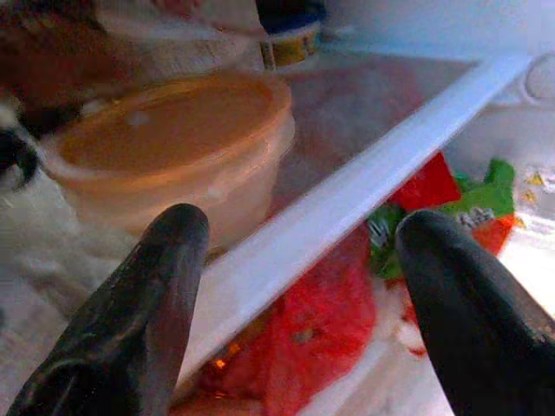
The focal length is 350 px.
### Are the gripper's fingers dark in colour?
Yes, they are

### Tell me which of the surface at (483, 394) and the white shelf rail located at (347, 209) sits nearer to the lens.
the surface at (483, 394)

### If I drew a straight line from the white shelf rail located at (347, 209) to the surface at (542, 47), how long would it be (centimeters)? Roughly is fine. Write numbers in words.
twenty-eight centimetres

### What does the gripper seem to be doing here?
Reaching into a fridge

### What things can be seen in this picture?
A lidded plastic tub, a shelf with a white edge, a red mesh or plastic bag, a green and red package, a small jar with a blue lid, and two dark gripper fingers.

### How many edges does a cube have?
12 edges

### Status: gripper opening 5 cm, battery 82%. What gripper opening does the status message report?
5 cm

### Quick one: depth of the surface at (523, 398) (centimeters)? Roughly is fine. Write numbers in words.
six centimetres

